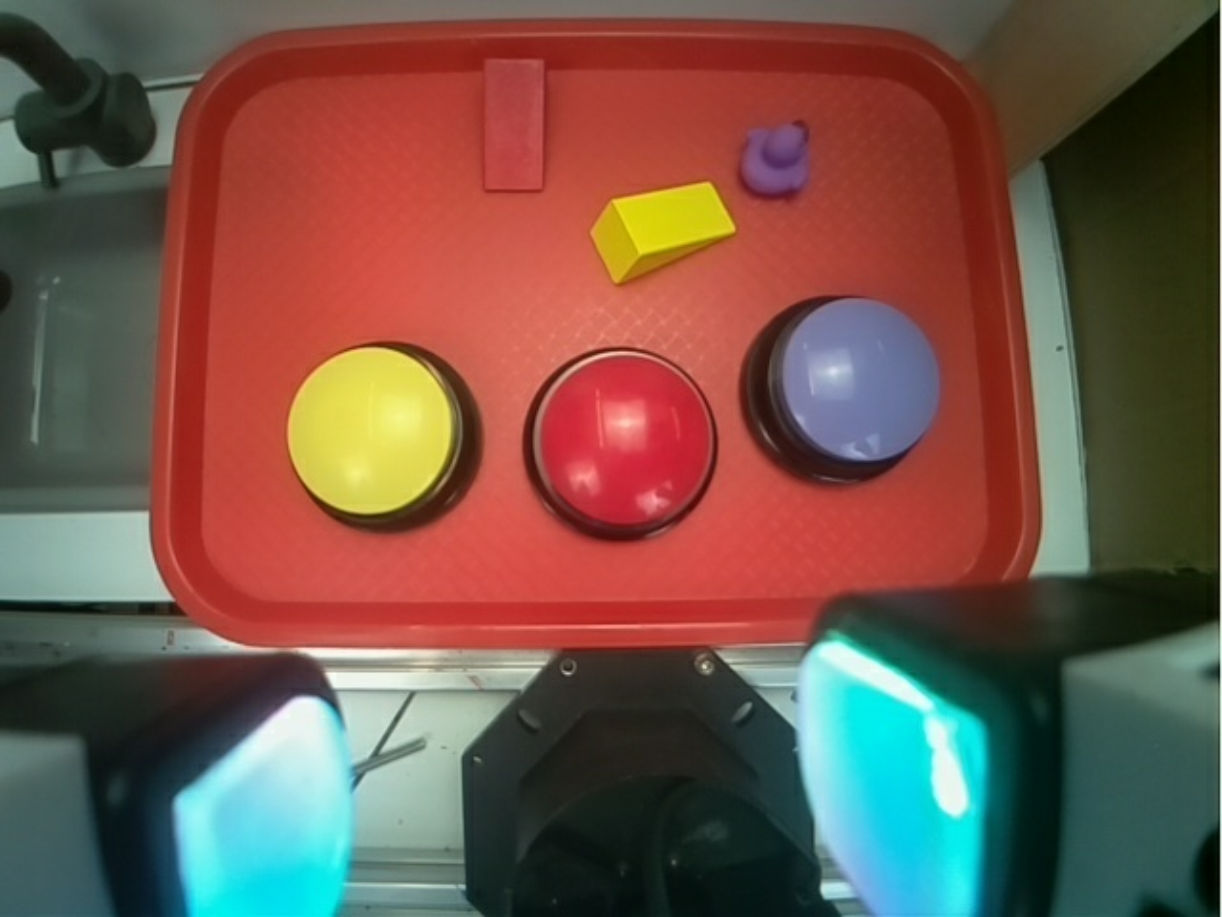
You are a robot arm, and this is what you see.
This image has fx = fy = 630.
**wondering how long the small yellow block is
I need it in cm. Digits only.**
6

**dist the lavender-blue button at (846, 384) to the purple duck at (774, 159) in cm? Digits only.**
11

**What's the distance from my viewpoint to the small yellow block in cm? Digits only.**
28

**Jaw opening for the small yellow block in cm? Digits only.**
3

**distance from camera to the yellow button at (379, 434) in cm? Digits only.**
26

**I'm wondering whether the red wedge is less wide than 4 cm.**
Yes.

**From this photo, how wide is the red button at (621, 442) in cm? Digits only.**
8

